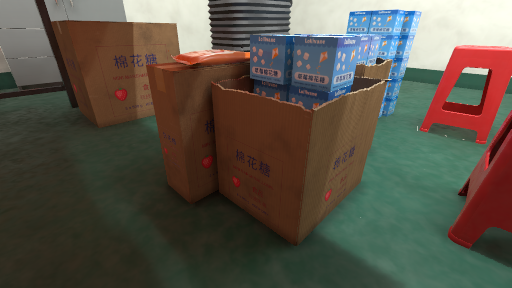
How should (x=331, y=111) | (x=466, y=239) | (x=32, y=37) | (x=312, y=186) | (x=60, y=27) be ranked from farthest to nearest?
(x=32, y=37), (x=60, y=27), (x=466, y=239), (x=312, y=186), (x=331, y=111)

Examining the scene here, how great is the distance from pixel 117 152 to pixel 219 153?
1.940 ft

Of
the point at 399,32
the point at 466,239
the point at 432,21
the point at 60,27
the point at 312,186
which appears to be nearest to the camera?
the point at 312,186

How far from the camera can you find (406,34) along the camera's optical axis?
4.230 ft

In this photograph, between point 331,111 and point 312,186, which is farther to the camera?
point 312,186

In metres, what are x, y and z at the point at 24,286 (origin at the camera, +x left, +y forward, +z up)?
(0.486, 0.490, -0.299)

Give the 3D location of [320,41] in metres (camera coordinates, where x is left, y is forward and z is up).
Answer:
(-0.146, 0.529, 0.232)

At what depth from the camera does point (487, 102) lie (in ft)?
3.561

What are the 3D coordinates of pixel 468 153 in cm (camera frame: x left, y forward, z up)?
(-95.6, 105.0, -4.3)

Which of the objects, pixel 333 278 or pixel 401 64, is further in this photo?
pixel 401 64

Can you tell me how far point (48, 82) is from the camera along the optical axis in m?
1.914

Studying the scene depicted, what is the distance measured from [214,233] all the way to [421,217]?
600 mm

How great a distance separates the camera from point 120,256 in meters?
0.557

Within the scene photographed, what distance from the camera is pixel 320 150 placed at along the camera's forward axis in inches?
20.06

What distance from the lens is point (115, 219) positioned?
665 mm

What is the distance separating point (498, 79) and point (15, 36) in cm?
295.9

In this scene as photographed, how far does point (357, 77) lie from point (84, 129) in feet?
4.429

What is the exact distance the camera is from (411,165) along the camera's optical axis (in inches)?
37.42

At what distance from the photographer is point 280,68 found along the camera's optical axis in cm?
61.0

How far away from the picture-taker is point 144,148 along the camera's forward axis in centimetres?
106.1

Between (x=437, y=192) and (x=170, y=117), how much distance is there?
89.4 cm

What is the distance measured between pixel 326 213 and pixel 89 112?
135.8cm

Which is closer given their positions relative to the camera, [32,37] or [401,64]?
[401,64]
